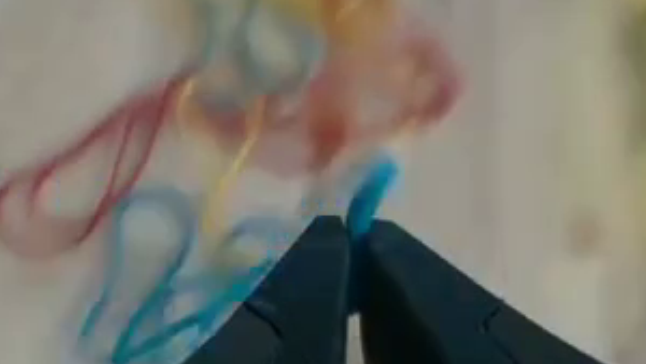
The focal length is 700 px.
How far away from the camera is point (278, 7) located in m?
0.315

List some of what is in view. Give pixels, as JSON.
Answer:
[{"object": "teal band", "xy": [367, 199]}]

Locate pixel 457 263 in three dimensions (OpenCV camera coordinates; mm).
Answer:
(56, 34, 302)

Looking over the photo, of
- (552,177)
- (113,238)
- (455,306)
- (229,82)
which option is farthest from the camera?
(552,177)

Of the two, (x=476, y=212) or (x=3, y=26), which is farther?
(x=476, y=212)

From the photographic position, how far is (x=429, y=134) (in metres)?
0.316

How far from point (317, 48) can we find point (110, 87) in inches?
3.62

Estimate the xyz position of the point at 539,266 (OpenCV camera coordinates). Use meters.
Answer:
(0.094, 0.036, 0.312)

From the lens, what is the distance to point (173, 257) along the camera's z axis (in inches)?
10.68

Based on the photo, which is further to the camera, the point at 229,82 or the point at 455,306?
the point at 229,82

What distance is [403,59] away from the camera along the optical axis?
0.324m

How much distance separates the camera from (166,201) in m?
0.277

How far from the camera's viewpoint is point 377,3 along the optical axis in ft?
1.082

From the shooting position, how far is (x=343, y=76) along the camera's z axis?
313 mm

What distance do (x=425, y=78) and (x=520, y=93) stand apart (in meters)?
0.048

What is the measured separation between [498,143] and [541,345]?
26.5 cm

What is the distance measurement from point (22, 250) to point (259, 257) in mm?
89

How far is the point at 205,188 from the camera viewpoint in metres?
0.282
